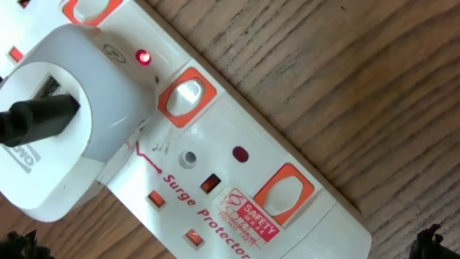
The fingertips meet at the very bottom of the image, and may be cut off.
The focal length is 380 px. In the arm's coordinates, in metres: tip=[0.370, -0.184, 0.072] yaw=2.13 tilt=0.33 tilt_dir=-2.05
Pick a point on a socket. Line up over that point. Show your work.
Socket: pixel (240, 205)
Going straight down, the gripper lands at: (250, 186)
Offset right in the picture ~ -0.004 m
Offset up in the picture ~ -0.008 m
Picture right, in the arm's axes = (cos(yaw), sin(yaw)) = (cos(2.13), sin(2.13)) = (-0.531, 0.848)
Picture up, in the arm's axes = (-sin(yaw), cos(yaw)) = (-0.848, -0.531)
Move = offset right * picture right + offset up * picture up = -0.004 * (-0.531, 0.848) + (-0.008) * (-0.848, -0.531) = (0.009, 0.001) m
New position = tip + move = (0.370, -0.184) + (0.009, 0.001) = (0.379, -0.183) m
Distance to move = sqrt(0.009**2 + 0.001**2) = 0.009 m
Lined up before moving (within 0.02 m)? 0.009 < 0.02, so yes
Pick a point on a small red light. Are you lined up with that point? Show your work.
Small red light: pixel (142, 57)
Going straight down, the gripper lands at: (250, 186)
Offset right in the picture ~ -0.044 m
Offset up in the picture ~ 0.050 m
Picture right, in the arm's axes = (cos(yaw), sin(yaw)) = (cos(2.13), sin(2.13)) = (-0.531, 0.848)
Picture up, in the arm's axes = (-sin(yaw), cos(yaw)) = (-0.848, -0.531)
Move = offset right * picture right + offset up * picture up = -0.044 * (-0.531, 0.848) + 0.050 * (-0.848, -0.531) = (-0.019, -0.064) m
New position = tip + move = (0.370, -0.184) + (-0.019, -0.064) = (0.351, -0.248) m
Distance to move = sqrt((-0.019)**2 + (-0.064)**2) = 0.067 m
Lined up (within 0.02 m)? 0.067 >= 0.02, so no
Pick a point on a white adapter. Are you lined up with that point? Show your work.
White adapter: pixel (61, 137)
Going straight down, the gripper lands at: (250, 186)
Offset right in the picture ~ -0.060 m
Offset up in the picture ~ 0.023 m
Picture right, in the arm's axes = (cos(yaw), sin(yaw)) = (cos(2.13), sin(2.13)) = (-0.531, 0.848)
Picture up, in the arm's axes = (-sin(yaw), cos(yaw)) = (-0.848, -0.531)
Move = offset right * picture right + offset up * picture up = -0.060 * (-0.531, 0.848) + 0.023 * (-0.848, -0.531) = (0.012, -0.063) m
New position = tip + move = (0.370, -0.184) + (0.012, -0.063) = (0.382, -0.247) m
Distance to move = sqrt(0.012**2 + (-0.063)**2) = 0.064 m
Lined up (within 0.02 m)? 0.064 >= 0.02, so no
